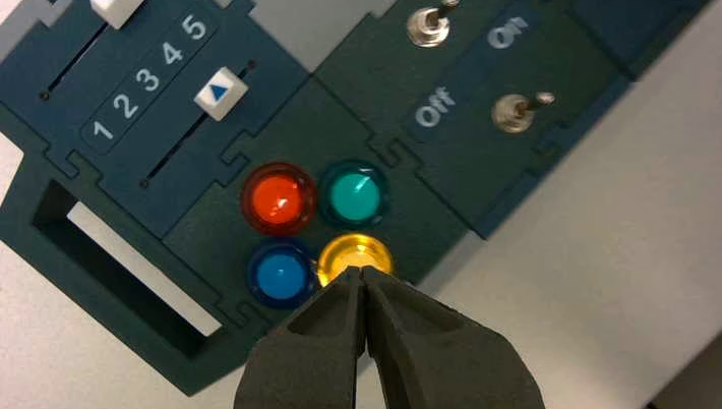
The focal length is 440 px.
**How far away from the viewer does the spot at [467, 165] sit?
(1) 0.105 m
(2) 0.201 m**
(2)

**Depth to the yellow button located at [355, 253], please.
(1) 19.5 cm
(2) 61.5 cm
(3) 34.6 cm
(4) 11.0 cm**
(1)

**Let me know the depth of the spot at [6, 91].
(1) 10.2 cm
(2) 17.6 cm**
(2)

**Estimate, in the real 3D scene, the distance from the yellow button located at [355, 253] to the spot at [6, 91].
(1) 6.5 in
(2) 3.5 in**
(1)

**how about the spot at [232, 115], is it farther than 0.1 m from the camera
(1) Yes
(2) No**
(1)

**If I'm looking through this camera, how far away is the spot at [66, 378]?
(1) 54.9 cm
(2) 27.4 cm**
(2)

